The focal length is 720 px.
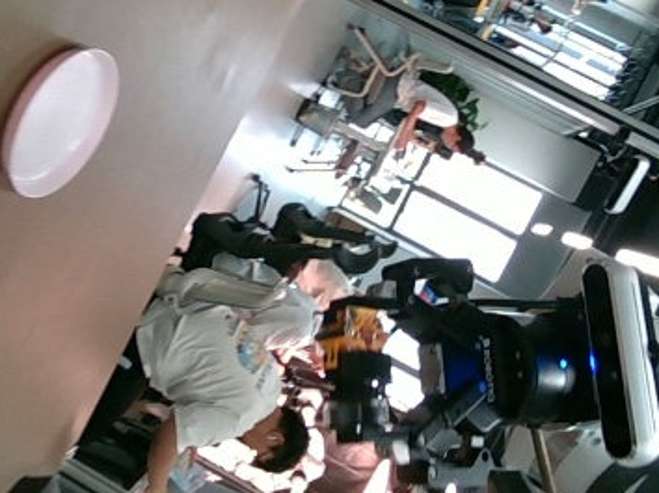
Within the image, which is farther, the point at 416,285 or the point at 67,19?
the point at 67,19

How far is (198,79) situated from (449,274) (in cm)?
74.3

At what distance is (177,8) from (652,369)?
776 mm

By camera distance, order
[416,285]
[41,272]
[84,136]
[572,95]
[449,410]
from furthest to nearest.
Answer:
[572,95]
[41,272]
[84,136]
[416,285]
[449,410]

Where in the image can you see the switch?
(356, 328)

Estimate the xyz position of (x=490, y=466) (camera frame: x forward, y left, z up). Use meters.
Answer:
(0.494, -0.109, -0.148)

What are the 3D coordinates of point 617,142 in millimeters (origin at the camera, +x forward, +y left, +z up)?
(1292, -518, 188)

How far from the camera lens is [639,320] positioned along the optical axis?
39.6cm

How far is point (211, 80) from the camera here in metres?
1.205

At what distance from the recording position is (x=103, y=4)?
0.771 metres

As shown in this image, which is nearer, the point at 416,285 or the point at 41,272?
the point at 416,285

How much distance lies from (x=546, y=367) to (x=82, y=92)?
626 mm

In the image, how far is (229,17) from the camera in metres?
1.138

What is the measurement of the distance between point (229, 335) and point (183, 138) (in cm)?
131.7

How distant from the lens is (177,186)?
132.6 cm

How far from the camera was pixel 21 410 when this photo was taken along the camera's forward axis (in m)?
1.152

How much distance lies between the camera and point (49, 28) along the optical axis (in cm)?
70.2

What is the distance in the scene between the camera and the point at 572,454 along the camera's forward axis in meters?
0.493
